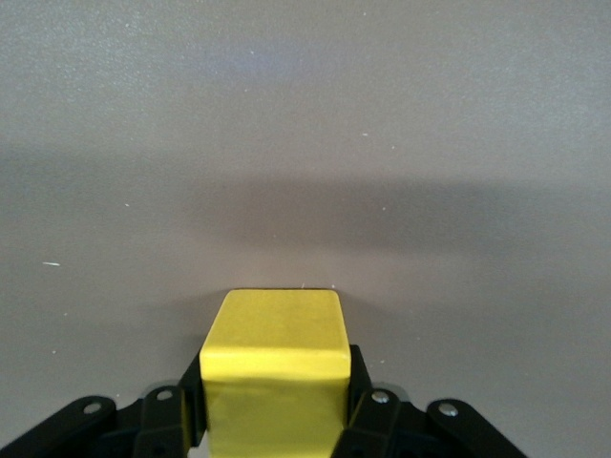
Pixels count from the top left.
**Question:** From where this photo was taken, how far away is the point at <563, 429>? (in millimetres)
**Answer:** Around 199 mm.

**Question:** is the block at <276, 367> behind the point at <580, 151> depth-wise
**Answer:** nope

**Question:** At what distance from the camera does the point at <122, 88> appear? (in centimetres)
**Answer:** Approximately 14.2 cm.

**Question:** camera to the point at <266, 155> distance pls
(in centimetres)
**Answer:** 15.2 cm or so.

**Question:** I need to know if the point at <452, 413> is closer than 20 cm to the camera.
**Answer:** yep

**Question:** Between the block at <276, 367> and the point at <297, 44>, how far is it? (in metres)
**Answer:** 0.119 m or so.

